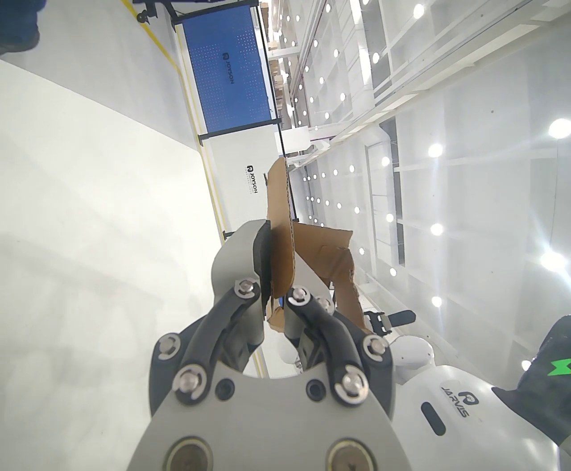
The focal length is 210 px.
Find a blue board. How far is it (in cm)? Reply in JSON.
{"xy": [221, 39], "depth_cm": 271.3}
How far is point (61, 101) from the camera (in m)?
0.196
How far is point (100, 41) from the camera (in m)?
1.146
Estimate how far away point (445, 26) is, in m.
2.796
